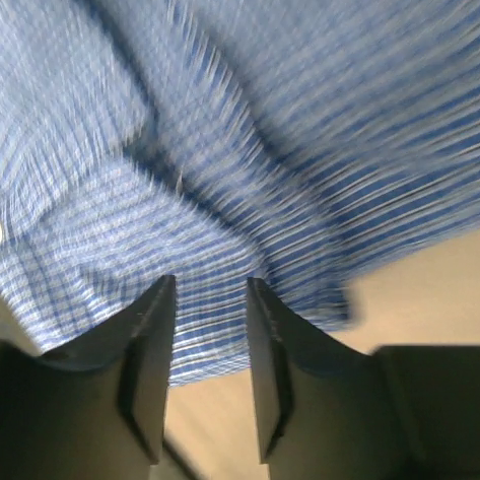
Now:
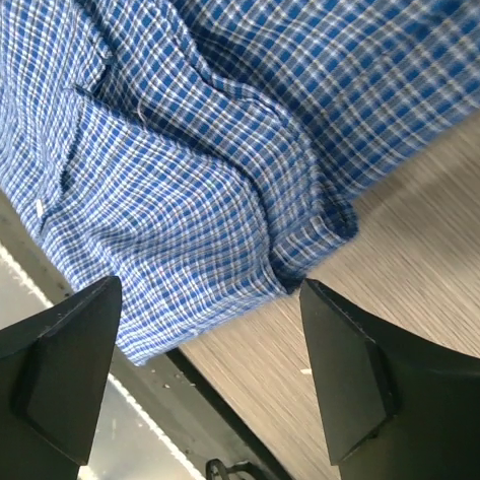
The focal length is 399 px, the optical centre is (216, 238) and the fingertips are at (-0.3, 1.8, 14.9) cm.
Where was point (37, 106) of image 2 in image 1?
[28, 134]
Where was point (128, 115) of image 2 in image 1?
[158, 179]
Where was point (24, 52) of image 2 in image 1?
[28, 79]
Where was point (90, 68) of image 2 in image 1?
[122, 123]
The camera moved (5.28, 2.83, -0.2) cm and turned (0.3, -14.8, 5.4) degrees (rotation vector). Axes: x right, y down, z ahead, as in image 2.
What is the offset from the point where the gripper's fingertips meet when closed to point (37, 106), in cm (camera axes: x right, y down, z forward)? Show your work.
In image 1: (28, 134)
Lens distortion: small
With the camera's turn undone = (28, 134) rotated by (-0.3, 14.8, -5.4) degrees = (135, 157)
Parallax in x = 135 - 37 = 98 px
Pixels from centre = 135 - 216 = -81 px
Depth = (focal length * move right - pixels from centre * move ahead) / parallax = (399 * 5.28 - (-81) * (-0.2)) / 98 = (2106.72 - 16.2) / 98 = 2090.52 / 98 = 21.3 cm
Right of the camera ~ -9.7 cm
Down from the camera ~ -7.1 cm
From the fingertips = (right, down, depth) - fingertips = (-9.7, -7.1, 21.3) - (-0.3, 1.8, 14.9) = (-9.4, -8.9, 6.4) cm
If I closed now, would that point be between the fingertips? no
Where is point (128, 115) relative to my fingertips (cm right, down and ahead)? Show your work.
In image 1: (158, 179)
Lens distortion: small
With the camera's turn undone = (158, 179) rotated by (-0.3, 14.8, -5.4) degrees = (256, 182)
Parallax in x = 256 - 128 = 128 px
Pixels from centre = 256 - 216 = 40 px
Depth = (focal length * move right - pixels from centre * move ahead) / parallax = (399 * 5.28 - 40 * (-0.2)) / 128 = (2106.72 - (-8)) / 128 = 2114.72 / 128 = 16.5 cm
Right of the camera = (x - centre x) * depth / focal length = (128 - 216) * 16.5 / 399 = -3.6 cm
Down from the camera = (y - centre y) * depth / focal length = (115 - 238) * 16.5 / 399 = -5.1 cm
From the fingertips = (right, down, depth) - fingertips = (-3.6, -5.1, 16.5) - (-0.3, 1.8, 14.9) = (-3.3, -6.9, 1.6) cm
If I closed now, would that point be between the fingertips? no
